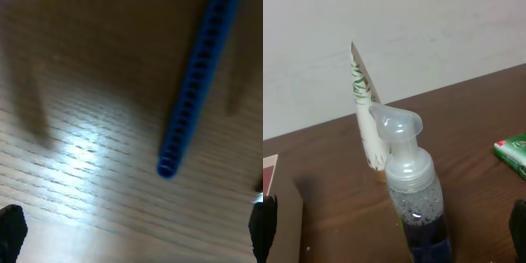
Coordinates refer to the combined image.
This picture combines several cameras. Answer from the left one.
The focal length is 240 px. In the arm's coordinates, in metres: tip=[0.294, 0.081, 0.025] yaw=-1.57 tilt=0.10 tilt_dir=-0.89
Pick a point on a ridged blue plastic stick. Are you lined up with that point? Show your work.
Ridged blue plastic stick: pixel (192, 88)
Where the gripper would land: (124, 167)
Gap right in the picture ≈ 0.031 m
Gap up in the picture ≈ 0.044 m
Picture right, in the arm's axes = (cos(yaw), sin(yaw)) = (cos(-1.57), sin(-1.57)) = (0.001, -1.000)
Picture up, in the arm's axes = (-sin(yaw), cos(yaw)) = (1.000, 0.001)
Move = gap right * picture right + gap up * picture up = 0.031 * (0.001, -1.000) + 0.044 * (1.000, 0.001) = (0.044, -0.031) m
Target = tip + move = (0.294, 0.081) + (0.044, -0.031) = (0.338, 0.050) m
Length of the move = sqrt(0.044^2 + (-0.031)^2) = 0.054 m
Lined up (within 0.02 m)? 0.054 >= 0.02, so no
